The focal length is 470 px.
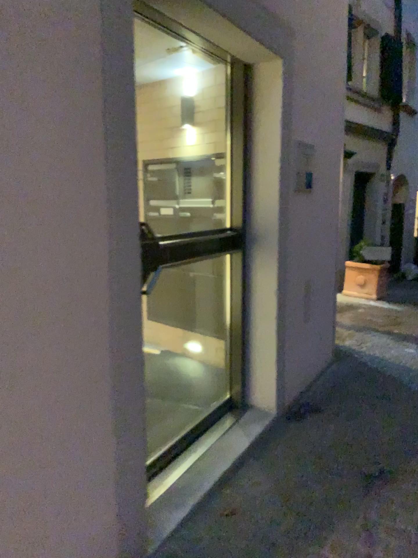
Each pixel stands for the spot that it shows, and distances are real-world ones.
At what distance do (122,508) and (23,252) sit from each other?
95 cm

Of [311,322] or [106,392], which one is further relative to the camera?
[311,322]

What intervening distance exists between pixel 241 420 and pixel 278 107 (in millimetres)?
1802

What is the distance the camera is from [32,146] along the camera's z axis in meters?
1.13

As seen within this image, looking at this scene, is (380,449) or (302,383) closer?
(380,449)

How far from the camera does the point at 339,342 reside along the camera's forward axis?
4703 mm

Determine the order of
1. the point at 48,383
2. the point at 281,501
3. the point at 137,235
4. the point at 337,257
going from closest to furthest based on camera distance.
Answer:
1. the point at 48,383
2. the point at 137,235
3. the point at 281,501
4. the point at 337,257

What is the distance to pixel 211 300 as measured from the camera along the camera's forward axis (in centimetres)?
300

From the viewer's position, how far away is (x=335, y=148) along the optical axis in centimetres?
321

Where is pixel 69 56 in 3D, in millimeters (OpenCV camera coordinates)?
(-358, -559, 1215)

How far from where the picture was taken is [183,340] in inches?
158

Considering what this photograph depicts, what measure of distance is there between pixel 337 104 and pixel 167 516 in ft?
8.80

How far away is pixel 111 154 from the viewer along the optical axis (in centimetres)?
139

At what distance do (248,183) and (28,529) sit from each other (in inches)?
80.8

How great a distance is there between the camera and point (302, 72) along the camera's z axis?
117 inches

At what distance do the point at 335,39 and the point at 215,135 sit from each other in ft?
3.76

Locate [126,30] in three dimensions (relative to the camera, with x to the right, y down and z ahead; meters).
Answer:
(-0.25, -0.73, 1.42)

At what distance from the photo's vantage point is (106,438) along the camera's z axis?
147cm

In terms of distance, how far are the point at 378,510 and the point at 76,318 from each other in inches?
65.1

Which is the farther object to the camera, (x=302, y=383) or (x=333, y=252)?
(x=333, y=252)

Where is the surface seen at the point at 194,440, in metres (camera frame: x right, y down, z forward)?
(-0.08, 0.89, 2.51)

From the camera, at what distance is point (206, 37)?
2.19 m

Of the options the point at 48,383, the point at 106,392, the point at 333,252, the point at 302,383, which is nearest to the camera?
the point at 48,383
